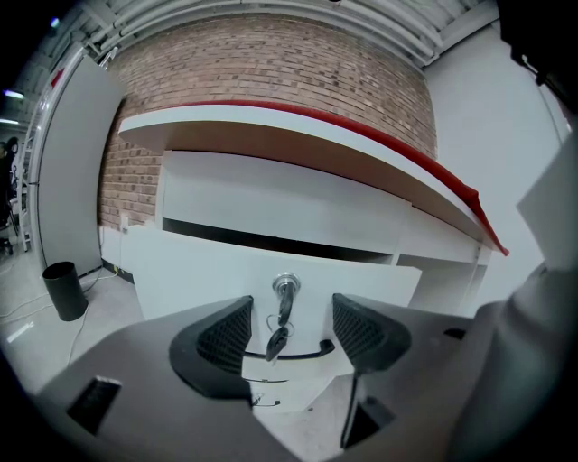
> Can you tell how far the spot at pixel (217, 130) is from the camera? A rough figure will do. Tell me briefly.
Close to 8 centimeters.
> Do you see a desk anywhere? Write 1 for yes and 0 for no.
1
> Depth to the drawer @ (190, 272), please. A rough figure will do. Tell me briefly.
That's 9 centimeters.
> What's the 3D distance the spot at pixel (316, 154) to the spot at pixel (242, 248)? A rough figure will do. Tell me briefly.
They're about 9 centimeters apart.
